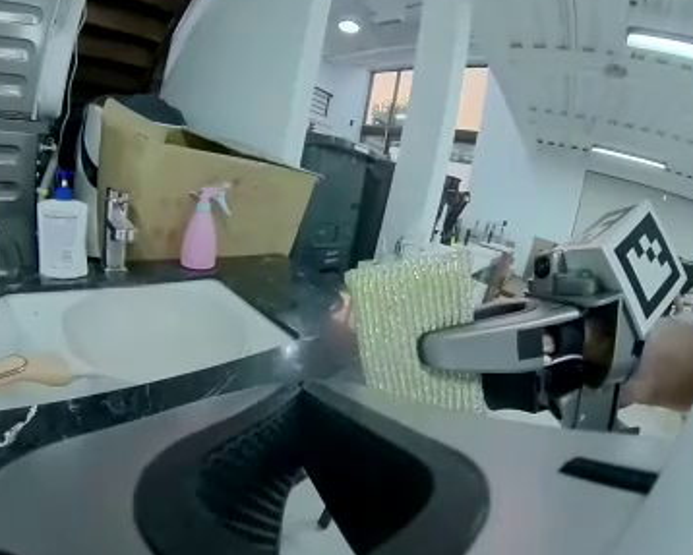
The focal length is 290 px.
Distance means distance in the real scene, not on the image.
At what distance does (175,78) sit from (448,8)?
2000 mm

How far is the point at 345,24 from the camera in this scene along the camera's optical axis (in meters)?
3.627

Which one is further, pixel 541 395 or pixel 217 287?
pixel 217 287

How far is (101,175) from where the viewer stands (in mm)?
631

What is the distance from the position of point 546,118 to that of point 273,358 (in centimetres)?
580.6

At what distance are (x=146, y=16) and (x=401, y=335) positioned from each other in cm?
251.7

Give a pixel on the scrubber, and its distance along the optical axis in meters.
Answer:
(415, 329), 0.206 meters

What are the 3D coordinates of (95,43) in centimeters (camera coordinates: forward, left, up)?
(121.4, 173.3, 166.8)

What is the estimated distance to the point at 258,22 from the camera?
1.046m

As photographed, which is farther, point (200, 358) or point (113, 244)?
point (113, 244)

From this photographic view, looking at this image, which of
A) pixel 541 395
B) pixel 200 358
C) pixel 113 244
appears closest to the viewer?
pixel 541 395

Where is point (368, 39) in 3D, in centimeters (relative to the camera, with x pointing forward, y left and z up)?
(399.6, -52.0, 390.3)

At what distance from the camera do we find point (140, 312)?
0.420m

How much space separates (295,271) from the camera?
0.797 meters

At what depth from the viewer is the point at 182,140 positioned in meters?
0.962

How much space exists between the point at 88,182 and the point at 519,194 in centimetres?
710.7

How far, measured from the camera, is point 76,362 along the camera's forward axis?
0.842ft

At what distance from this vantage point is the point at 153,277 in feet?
1.716
